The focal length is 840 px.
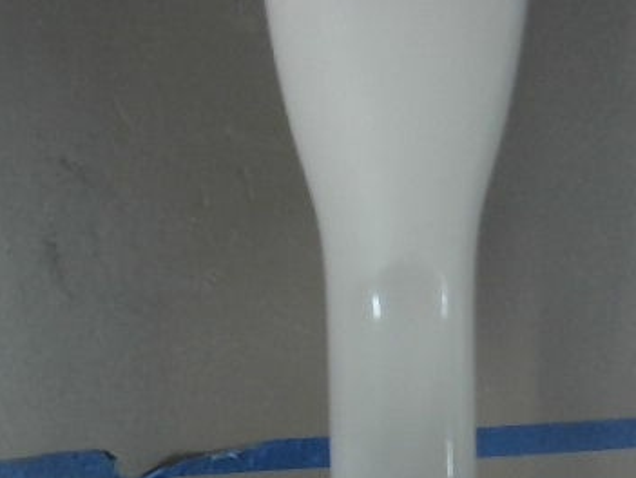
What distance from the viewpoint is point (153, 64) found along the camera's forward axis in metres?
0.194

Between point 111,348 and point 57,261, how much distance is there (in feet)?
0.085

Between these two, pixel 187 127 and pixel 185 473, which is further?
pixel 185 473

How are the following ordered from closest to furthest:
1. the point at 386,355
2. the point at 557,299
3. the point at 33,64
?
the point at 386,355 → the point at 33,64 → the point at 557,299

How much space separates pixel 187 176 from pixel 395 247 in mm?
89

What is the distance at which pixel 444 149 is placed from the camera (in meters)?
0.125

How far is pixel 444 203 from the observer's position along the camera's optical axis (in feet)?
0.412

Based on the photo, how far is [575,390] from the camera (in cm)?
22.6

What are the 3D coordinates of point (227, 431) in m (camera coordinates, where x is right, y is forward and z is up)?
(-0.024, 0.222, -0.052)

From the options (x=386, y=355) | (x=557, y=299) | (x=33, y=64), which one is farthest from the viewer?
(x=557, y=299)

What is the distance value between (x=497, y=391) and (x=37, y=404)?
0.121 m

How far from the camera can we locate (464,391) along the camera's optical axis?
5.08 inches

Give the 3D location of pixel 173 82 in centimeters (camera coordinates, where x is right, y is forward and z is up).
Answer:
(-3.3, 19.5, 3.5)

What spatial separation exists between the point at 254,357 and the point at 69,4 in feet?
0.309

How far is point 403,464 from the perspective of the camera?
12.5cm

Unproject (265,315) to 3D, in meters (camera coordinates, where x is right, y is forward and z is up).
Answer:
(-0.013, 0.214, -0.020)

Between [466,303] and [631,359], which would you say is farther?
[631,359]

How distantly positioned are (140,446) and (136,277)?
0.157 ft

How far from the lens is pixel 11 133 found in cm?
19.6

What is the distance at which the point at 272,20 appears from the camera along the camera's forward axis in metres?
0.133

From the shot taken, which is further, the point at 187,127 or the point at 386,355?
the point at 187,127

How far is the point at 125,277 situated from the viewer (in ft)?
0.682
